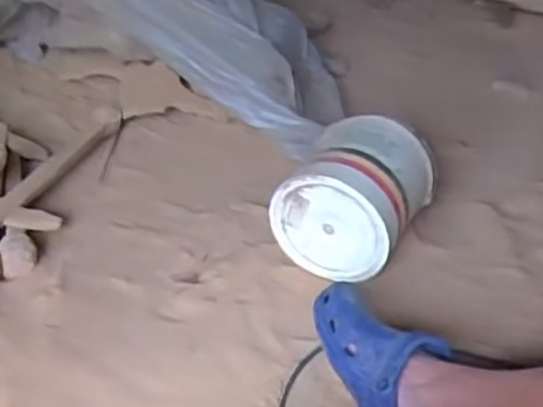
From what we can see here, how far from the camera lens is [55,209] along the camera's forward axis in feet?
3.662

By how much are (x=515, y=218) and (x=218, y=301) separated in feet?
1.742

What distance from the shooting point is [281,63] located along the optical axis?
1.264m

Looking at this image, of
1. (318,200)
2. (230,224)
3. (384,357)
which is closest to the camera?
(384,357)

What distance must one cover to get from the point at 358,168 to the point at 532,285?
322mm

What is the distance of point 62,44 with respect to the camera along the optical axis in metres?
1.370

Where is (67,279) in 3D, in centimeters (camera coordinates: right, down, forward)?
(-28.2, 10.6, 100.1)

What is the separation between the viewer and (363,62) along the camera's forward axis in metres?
1.588

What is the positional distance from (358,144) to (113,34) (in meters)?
0.506

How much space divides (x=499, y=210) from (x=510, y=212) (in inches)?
0.76

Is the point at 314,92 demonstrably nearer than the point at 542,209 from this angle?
No

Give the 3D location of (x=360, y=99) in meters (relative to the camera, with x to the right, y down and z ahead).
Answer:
(0.180, -0.212, 1.486)

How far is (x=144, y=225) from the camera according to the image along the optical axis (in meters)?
1.143

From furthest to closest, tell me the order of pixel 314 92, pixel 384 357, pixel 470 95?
pixel 470 95
pixel 314 92
pixel 384 357

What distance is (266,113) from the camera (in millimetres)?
1236

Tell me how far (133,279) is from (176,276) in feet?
0.199

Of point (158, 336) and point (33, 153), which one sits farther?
point (33, 153)

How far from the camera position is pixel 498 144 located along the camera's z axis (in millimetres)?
1361

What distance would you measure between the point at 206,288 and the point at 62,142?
0.425m

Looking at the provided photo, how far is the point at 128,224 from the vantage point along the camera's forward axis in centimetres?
113.7

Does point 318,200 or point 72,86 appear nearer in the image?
point 318,200

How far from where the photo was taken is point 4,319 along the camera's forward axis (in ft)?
3.023

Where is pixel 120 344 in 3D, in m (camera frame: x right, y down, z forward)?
(-0.188, 0.177, 0.908)
